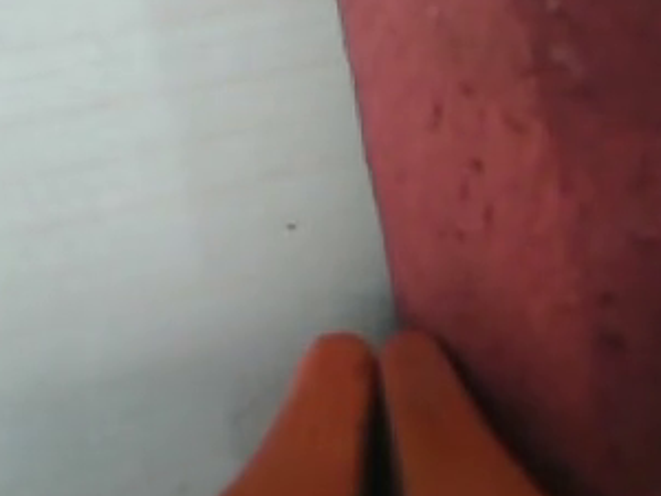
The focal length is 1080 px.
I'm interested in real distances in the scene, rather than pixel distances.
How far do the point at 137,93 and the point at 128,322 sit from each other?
29 mm

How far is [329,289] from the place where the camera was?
0.475ft

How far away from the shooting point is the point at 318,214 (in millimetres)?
142

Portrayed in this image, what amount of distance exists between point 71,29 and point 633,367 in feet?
0.256

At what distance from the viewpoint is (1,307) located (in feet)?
0.440

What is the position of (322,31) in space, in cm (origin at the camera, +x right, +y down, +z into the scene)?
(-0.1, -2.8, 13.8)

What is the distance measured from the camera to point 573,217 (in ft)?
0.285

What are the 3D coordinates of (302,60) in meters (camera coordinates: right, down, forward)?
(-0.004, -0.024, 0.138)

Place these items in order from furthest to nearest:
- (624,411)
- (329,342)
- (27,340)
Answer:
1. (27,340)
2. (329,342)
3. (624,411)

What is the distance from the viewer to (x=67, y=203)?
0.134m

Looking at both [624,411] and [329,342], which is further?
[329,342]

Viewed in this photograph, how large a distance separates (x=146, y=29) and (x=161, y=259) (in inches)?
1.13

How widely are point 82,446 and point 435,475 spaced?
65mm

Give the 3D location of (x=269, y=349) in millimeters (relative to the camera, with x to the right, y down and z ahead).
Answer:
(-8, 13, 144)

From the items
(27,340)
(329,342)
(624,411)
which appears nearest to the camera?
(624,411)

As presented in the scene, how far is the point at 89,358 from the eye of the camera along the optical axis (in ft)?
0.453

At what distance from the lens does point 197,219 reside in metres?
0.139

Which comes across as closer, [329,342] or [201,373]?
[329,342]

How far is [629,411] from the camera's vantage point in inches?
3.56

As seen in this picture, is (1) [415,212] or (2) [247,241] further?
(2) [247,241]

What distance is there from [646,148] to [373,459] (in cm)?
3.6

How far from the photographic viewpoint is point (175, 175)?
0.137m
